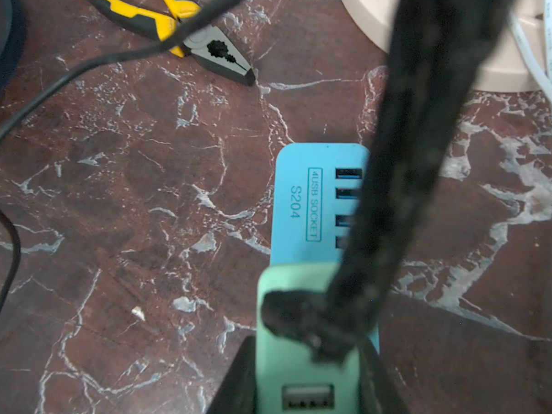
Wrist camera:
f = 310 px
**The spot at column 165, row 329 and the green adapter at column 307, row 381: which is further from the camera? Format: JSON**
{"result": "spot at column 165, row 329"}

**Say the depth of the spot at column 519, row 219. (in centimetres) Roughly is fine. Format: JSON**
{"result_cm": 16}

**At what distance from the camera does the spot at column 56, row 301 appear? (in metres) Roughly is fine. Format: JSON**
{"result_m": 0.19}

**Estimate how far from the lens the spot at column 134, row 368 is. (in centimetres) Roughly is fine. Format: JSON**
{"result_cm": 18}

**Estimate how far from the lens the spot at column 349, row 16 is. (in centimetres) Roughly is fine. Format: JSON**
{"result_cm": 20}

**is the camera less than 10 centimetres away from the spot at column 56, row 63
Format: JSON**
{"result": false}

